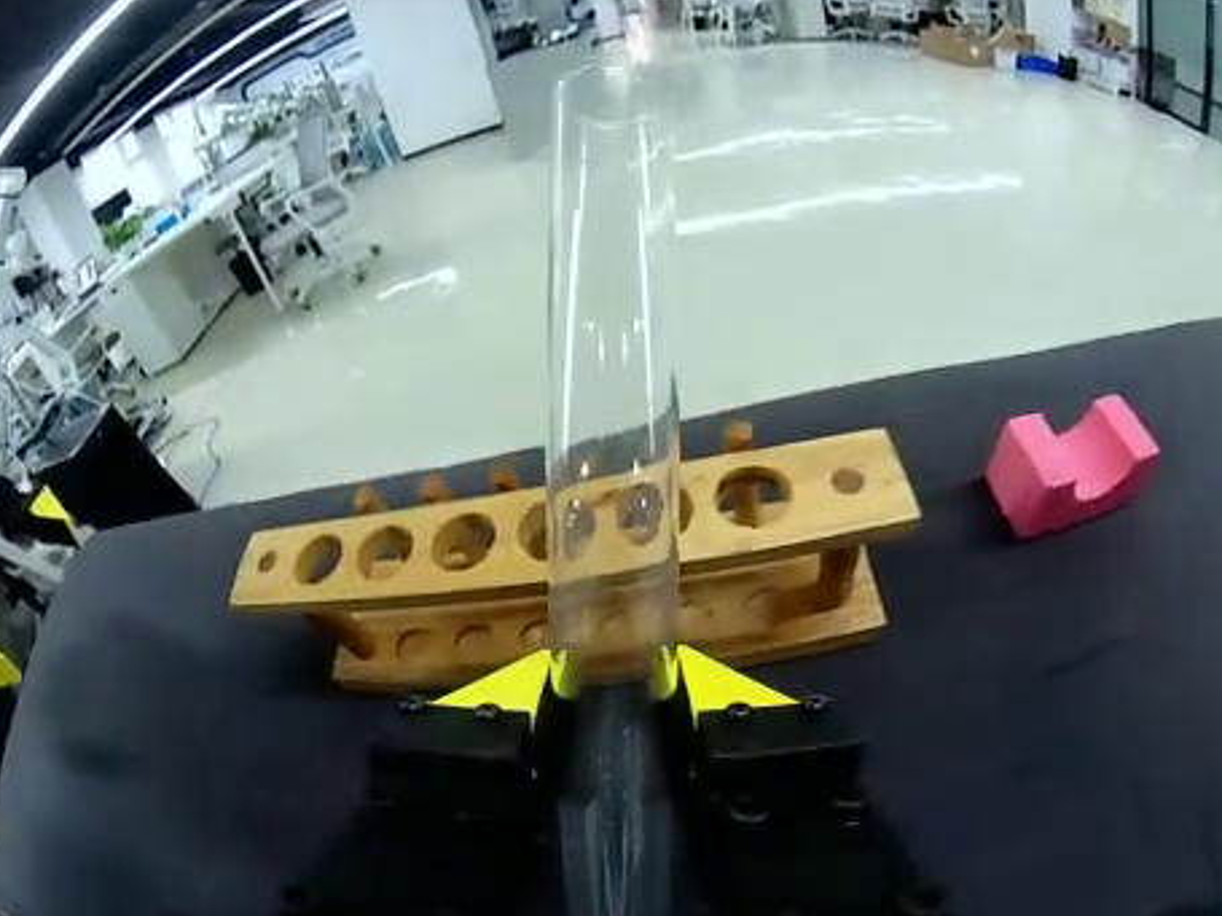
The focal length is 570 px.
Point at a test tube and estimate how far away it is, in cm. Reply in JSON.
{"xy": [608, 366], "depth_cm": 9.4}
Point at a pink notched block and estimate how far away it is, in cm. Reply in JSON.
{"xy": [1051, 482], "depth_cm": 18.6}
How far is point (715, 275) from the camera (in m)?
2.017
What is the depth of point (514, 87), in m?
3.010
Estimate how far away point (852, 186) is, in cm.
239.8
